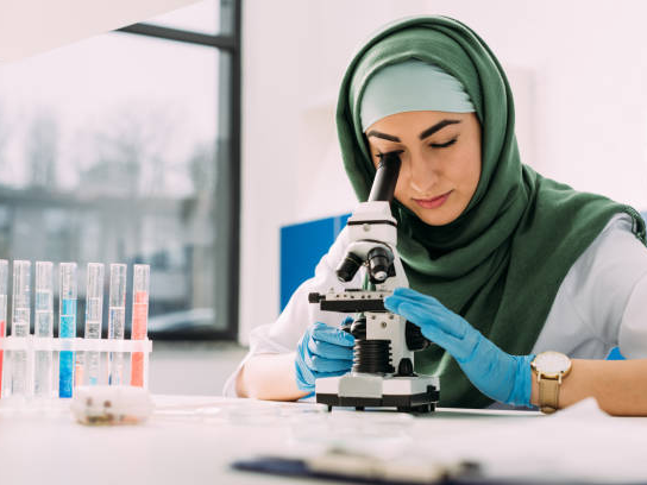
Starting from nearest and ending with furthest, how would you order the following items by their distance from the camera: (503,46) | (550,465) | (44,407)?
1. (550,465)
2. (44,407)
3. (503,46)

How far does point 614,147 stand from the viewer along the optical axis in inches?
119

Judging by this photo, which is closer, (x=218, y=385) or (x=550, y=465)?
(x=550, y=465)

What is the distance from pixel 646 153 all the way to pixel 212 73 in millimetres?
2714

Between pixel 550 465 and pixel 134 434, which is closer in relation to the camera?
pixel 550 465

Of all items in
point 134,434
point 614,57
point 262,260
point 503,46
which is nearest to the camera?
point 134,434

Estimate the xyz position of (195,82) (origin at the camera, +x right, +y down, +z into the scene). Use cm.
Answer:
(-77, -96, 434)

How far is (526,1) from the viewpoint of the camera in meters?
3.52

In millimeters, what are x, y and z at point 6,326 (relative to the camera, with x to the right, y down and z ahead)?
(-500, 132, 1144)

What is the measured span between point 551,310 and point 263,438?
0.91m

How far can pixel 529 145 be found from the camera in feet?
11.3

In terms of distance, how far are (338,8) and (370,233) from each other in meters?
3.60

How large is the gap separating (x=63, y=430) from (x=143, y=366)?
390mm

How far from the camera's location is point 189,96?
14.1 ft

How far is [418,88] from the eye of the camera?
1.39m

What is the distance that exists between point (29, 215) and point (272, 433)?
354cm

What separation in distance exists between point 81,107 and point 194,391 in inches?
66.9

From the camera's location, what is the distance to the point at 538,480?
18.9 inches

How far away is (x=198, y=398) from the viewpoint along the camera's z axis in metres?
1.29

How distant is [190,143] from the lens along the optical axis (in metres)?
4.28

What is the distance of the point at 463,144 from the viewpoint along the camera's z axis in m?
1.46

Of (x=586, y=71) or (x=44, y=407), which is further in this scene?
(x=586, y=71)

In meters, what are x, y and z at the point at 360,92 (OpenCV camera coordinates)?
(0.08, -0.31, 1.48)
